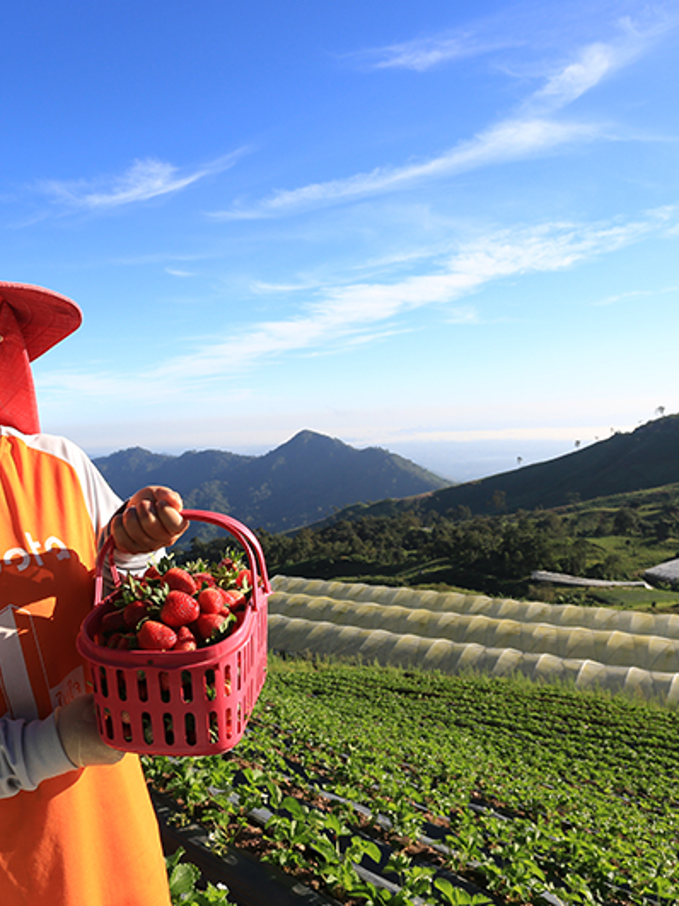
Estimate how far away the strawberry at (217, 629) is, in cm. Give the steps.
Edges: (194, 627), (233, 627)
True size ≈ 8.5 cm
Size in the image = 233 − 194 = 39 px
Focal length ≈ 640 px
Distance from the camera = focal length × true size / size in the image = 640 × 8.5 / 39 = 139.5 cm
